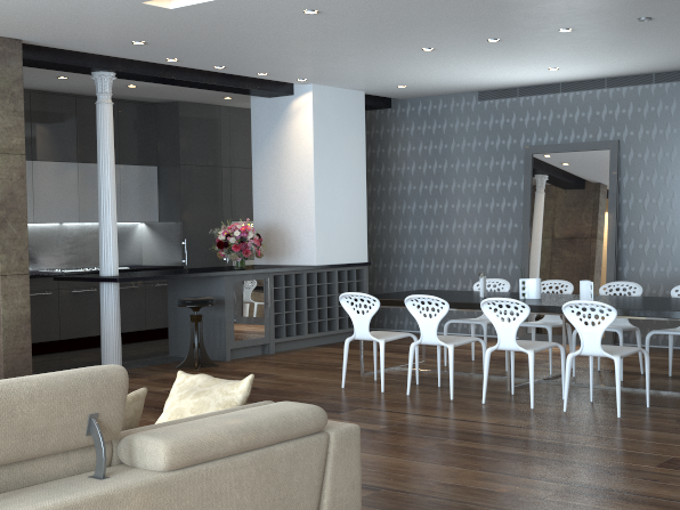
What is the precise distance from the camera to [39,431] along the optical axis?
10.6 feet

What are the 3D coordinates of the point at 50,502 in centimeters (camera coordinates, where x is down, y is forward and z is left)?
(74, 309, 85)

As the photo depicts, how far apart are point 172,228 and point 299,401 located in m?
5.58

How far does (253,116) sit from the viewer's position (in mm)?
12161

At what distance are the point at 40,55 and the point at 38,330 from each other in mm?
3514

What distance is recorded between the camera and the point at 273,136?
1197 centimetres

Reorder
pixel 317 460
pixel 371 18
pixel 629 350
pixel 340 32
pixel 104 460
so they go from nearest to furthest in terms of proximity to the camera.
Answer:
1. pixel 104 460
2. pixel 317 460
3. pixel 629 350
4. pixel 371 18
5. pixel 340 32

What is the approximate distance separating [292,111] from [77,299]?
10.8 ft

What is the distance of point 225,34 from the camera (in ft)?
28.2

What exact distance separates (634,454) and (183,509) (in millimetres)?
3373

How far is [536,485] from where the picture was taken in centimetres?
528

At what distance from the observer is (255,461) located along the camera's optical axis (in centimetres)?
368

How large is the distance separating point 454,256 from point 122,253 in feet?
14.1

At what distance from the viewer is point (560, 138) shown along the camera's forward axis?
11505mm

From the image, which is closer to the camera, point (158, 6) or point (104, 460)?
point (104, 460)

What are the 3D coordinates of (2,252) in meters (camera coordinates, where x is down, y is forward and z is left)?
(-0.02, 8.69, 2.78)

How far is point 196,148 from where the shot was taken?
13243 mm

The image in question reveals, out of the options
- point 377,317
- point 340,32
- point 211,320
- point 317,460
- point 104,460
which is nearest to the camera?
point 104,460

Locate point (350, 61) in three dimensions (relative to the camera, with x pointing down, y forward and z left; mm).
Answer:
(-1897, 9945, -110)

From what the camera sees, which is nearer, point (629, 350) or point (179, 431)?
point (179, 431)

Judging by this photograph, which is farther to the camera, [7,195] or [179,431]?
[7,195]

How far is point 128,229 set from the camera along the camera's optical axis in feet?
44.0

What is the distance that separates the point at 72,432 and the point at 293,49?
646 cm
